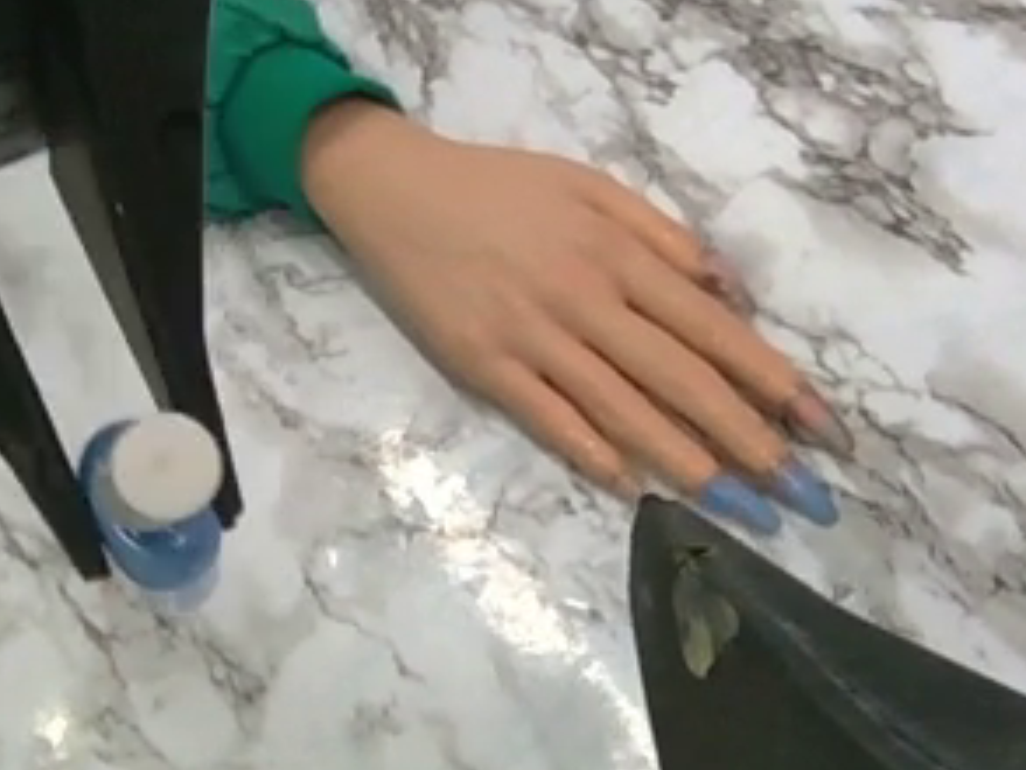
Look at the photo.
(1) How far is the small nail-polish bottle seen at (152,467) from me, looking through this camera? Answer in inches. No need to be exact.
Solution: 9 in
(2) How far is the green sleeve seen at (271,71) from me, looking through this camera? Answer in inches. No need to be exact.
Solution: 19 in
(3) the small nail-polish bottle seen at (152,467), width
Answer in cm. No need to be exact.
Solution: 2 cm
